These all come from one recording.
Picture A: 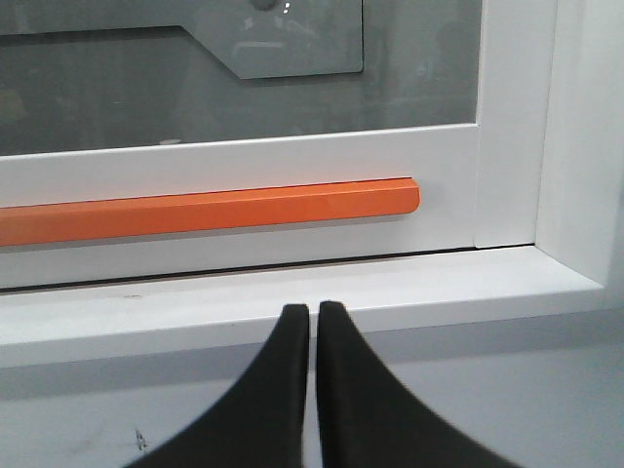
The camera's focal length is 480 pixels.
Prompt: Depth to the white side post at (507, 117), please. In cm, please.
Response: Estimated at 37.9 cm.

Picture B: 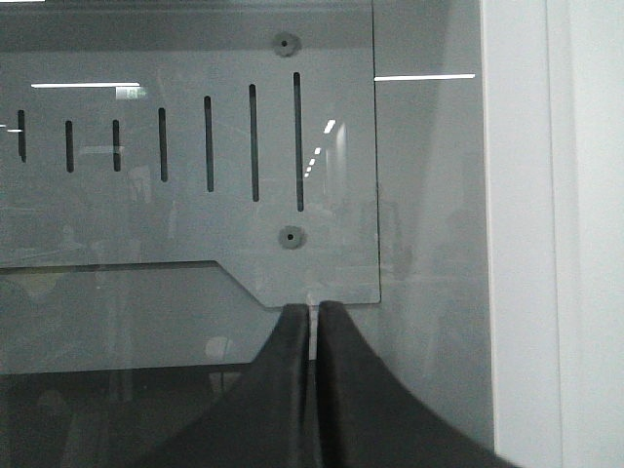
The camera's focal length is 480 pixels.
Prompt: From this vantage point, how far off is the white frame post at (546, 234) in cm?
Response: The depth is 32.5 cm.

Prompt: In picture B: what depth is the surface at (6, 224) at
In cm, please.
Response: Maybe 98.2 cm.

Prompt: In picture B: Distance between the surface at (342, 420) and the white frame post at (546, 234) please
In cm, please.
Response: Estimated: 29.7 cm.

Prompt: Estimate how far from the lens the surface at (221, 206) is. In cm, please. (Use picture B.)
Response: 102.2 cm from the camera.

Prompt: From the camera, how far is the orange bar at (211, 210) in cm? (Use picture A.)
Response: Roughly 35.4 cm.

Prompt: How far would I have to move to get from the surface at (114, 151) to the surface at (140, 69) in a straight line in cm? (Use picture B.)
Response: Roughly 18.0 cm.

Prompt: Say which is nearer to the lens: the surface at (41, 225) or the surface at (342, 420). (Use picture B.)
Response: It's the surface at (342, 420).

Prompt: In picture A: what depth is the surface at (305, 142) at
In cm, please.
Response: Its depth is about 36.8 cm.

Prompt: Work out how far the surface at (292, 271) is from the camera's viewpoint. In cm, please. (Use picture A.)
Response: Depth: 39.0 cm.

